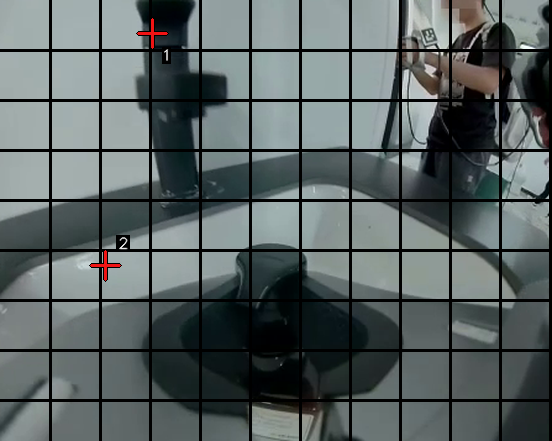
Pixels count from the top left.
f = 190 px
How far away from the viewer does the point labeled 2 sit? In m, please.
About 0.147 meters.
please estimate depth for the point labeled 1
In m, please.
About 0.093 meters.
